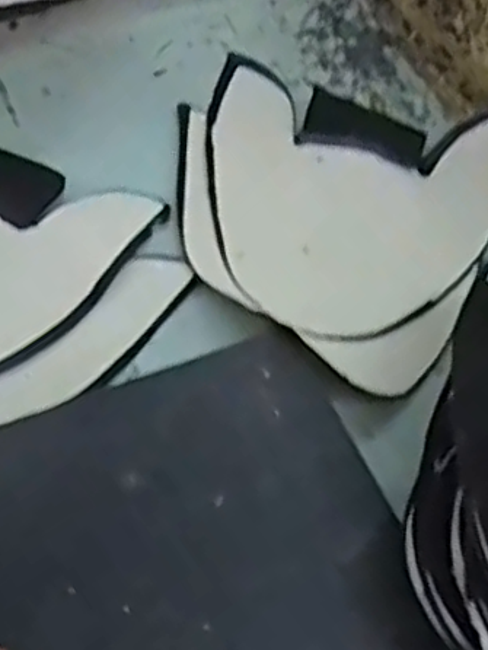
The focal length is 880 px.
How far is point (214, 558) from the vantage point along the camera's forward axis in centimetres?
40.5

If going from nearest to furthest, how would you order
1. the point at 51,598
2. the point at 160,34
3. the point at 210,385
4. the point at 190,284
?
the point at 51,598 → the point at 210,385 → the point at 190,284 → the point at 160,34

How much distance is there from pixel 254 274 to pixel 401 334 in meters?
0.09

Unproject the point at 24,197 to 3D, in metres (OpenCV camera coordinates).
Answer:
(-0.131, -0.076, 0.513)

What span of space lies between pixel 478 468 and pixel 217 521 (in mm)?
119

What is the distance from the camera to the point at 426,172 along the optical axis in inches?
23.08

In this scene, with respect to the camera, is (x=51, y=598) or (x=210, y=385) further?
(x=210, y=385)

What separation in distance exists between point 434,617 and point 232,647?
87 mm

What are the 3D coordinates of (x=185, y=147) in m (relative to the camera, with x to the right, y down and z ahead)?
(-0.038, -0.115, 0.568)

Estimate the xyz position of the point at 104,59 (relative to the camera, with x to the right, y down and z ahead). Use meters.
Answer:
(-0.098, -0.186, 0.608)

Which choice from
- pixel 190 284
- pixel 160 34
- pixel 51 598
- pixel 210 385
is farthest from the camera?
pixel 160 34

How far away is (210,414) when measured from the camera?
0.44 meters

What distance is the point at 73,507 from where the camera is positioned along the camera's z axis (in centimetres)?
40.4

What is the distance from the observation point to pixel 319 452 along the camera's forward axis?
1.443ft

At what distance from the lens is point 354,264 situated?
1.790ft

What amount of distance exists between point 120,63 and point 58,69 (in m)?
0.04

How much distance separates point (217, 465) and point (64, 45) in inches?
13.15

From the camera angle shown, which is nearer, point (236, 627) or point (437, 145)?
point (236, 627)

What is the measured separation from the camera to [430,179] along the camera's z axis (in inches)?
22.99

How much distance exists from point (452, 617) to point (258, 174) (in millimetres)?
297

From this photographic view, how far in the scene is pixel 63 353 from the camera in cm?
47.5

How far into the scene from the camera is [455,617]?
37.5 centimetres

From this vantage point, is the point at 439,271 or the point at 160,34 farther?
the point at 160,34
